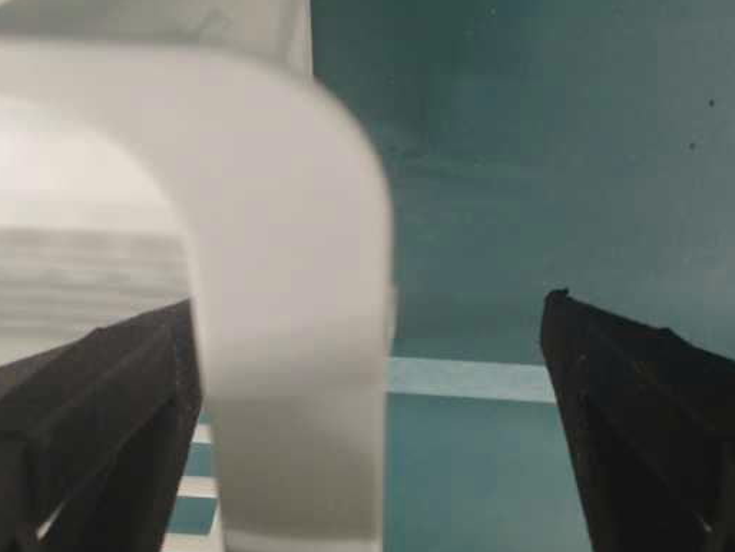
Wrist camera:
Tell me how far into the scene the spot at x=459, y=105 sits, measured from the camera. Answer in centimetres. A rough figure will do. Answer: 19 centimetres
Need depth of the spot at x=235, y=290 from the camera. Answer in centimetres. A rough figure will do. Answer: 8 centimetres
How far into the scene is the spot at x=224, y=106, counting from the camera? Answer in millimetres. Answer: 65 millimetres
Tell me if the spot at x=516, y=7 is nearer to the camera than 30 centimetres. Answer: Yes
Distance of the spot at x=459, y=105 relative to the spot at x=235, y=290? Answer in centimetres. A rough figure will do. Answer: 12 centimetres
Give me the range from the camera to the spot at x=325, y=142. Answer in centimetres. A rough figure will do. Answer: 7 centimetres
